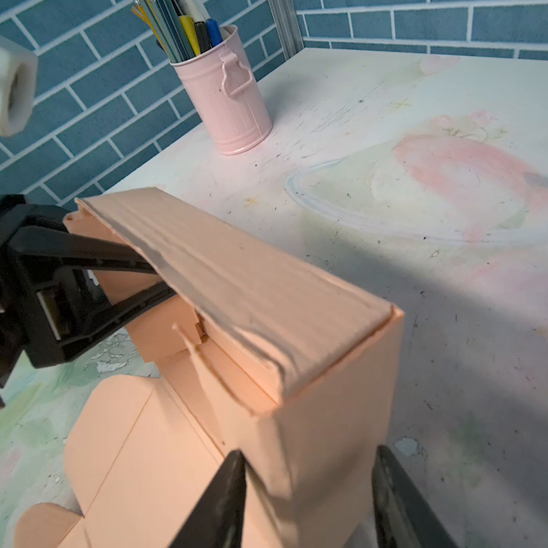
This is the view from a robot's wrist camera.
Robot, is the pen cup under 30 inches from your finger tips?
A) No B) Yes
B) Yes
